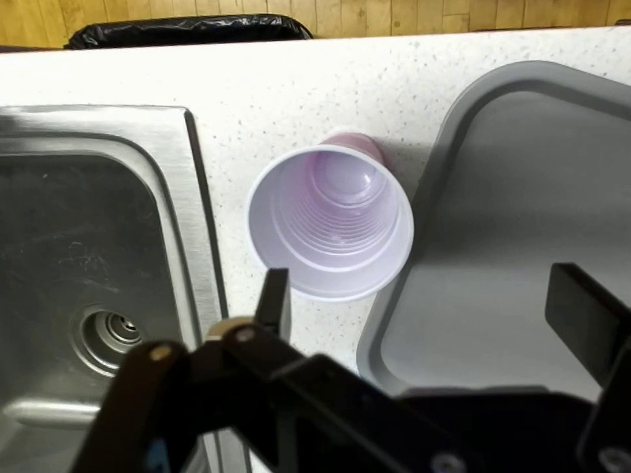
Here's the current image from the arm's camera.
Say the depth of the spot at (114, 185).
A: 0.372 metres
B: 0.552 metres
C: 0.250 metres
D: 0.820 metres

B

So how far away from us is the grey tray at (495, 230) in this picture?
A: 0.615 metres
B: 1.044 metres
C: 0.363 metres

C

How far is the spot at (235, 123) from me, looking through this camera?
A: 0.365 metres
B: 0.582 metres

A

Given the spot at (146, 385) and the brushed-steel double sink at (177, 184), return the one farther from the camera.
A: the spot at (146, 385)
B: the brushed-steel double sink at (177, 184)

B

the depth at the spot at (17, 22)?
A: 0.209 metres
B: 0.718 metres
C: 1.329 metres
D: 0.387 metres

C

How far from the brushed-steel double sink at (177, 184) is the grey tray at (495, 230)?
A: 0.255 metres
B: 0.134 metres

A

